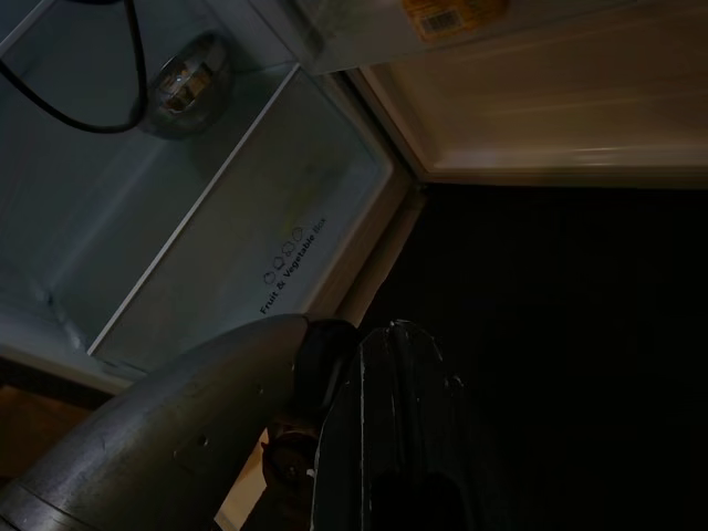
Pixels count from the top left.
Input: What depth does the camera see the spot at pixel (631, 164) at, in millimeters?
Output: Depth: 403 millimeters.
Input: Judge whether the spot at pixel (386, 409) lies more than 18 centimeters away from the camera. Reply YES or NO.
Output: NO
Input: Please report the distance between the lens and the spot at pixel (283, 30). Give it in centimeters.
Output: Roughly 41.2 centimeters.
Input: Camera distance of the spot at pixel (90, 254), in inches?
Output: 20.2 inches from the camera.
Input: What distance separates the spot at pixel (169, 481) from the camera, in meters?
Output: Its depth is about 0.210 meters.
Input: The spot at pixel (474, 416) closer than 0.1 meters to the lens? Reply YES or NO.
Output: YES
